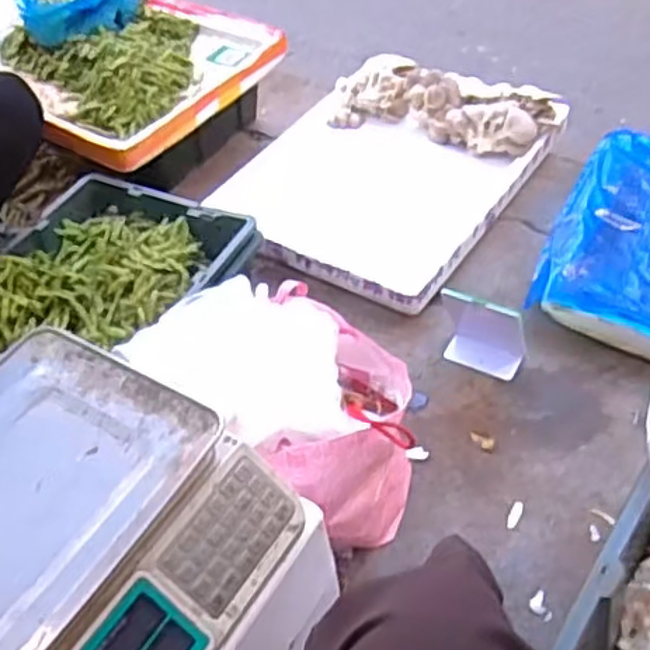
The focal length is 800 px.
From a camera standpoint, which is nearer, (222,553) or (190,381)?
(222,553)

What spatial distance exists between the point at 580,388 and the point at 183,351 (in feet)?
1.90

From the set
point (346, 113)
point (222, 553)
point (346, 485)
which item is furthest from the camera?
point (346, 113)

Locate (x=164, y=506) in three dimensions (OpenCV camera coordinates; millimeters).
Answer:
(-131, 149, 662)

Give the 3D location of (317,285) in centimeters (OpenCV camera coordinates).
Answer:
(-1.1, -6.5, 132.1)

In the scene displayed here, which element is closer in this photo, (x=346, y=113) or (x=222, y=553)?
(x=222, y=553)

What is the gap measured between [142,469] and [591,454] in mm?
640

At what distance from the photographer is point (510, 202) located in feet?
4.75

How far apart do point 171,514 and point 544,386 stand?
2.185 feet

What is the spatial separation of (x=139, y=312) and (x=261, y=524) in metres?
0.51

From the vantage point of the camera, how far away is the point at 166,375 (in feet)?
3.06

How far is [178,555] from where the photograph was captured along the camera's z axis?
2.179ft

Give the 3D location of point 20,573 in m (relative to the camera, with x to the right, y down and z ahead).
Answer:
(-0.238, 0.194, 0.634)

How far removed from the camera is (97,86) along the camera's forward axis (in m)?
1.47

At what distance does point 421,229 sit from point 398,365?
0.46 m

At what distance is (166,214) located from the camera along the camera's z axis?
1.33 metres

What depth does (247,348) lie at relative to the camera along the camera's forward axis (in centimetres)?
95.1

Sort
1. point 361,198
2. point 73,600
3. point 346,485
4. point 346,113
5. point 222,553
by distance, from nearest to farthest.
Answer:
point 73,600
point 222,553
point 346,485
point 361,198
point 346,113

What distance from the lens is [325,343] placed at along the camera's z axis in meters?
0.95

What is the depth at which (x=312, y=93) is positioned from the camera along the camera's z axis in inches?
70.73

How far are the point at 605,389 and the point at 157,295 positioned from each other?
0.66 metres

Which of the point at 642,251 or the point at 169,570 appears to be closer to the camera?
the point at 169,570

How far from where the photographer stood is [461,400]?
115.1cm
